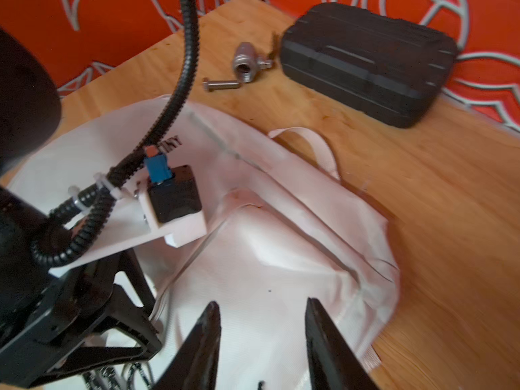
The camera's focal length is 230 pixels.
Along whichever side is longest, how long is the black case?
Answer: At full length, the black case measures close to 24.3 cm.
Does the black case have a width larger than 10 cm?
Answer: yes
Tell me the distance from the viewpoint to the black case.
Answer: Relative to the camera, the black case sits at a depth of 31.5 cm.
